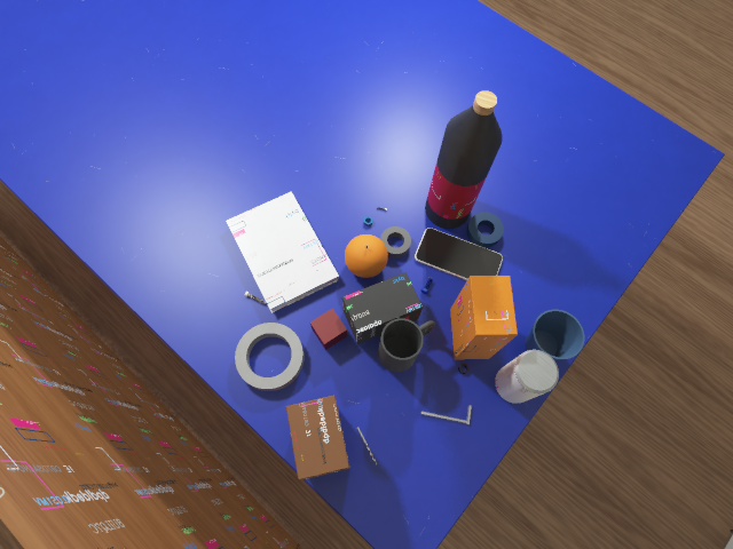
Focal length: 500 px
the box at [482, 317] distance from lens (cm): 72.8
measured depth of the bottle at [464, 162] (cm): 76.5
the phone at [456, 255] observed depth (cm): 93.8
